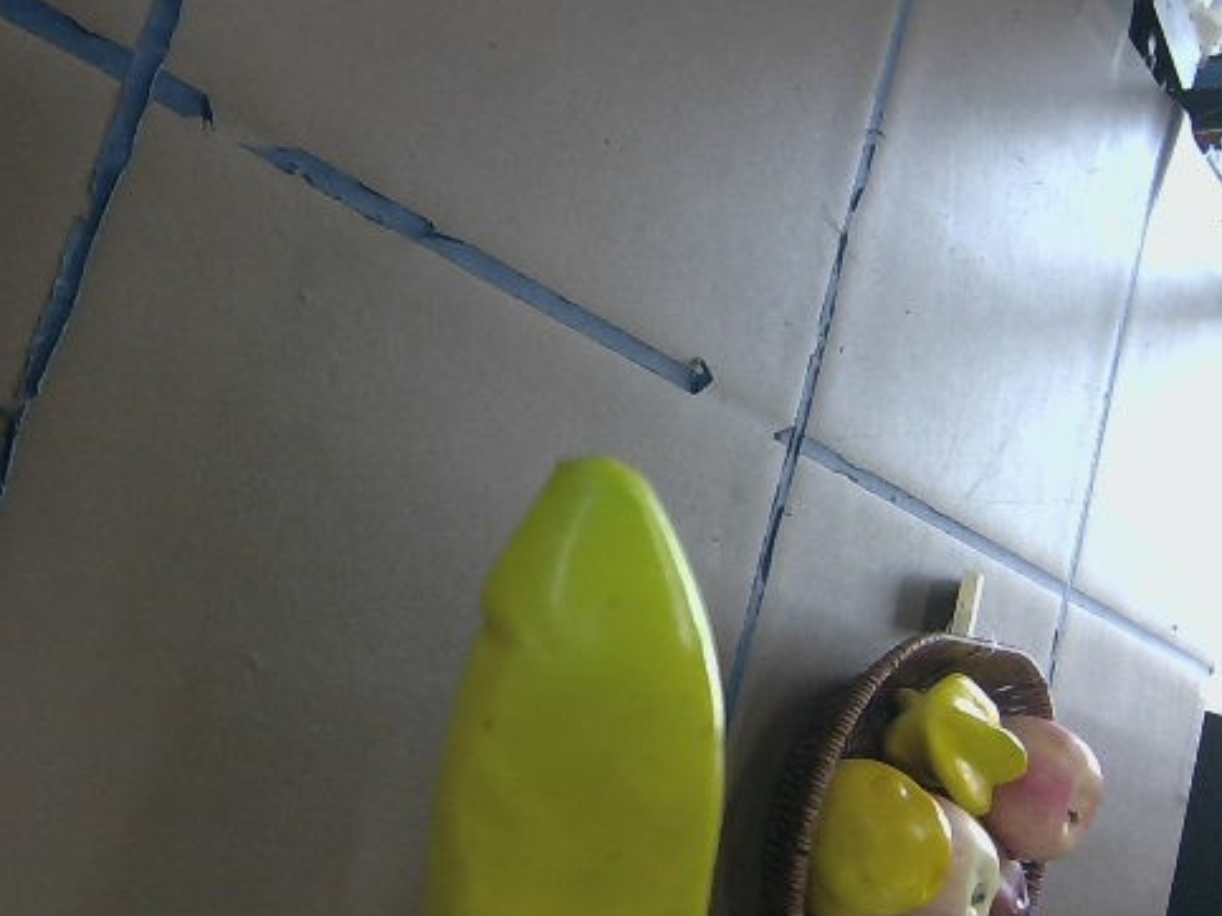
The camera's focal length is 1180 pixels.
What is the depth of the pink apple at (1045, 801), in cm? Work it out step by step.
Actual size ≈ 8.0 cm
Edge pixels: (1036, 858), (1058, 723)
Size in the image = √((1058 - 1036)² + (858 - 723)²) = 137 px
Depth = focal length · actual size / size in the image = 1180 · 8.0 / 137 = 68.9 cm
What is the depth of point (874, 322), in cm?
65.6
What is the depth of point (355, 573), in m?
0.427
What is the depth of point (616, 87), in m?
0.501
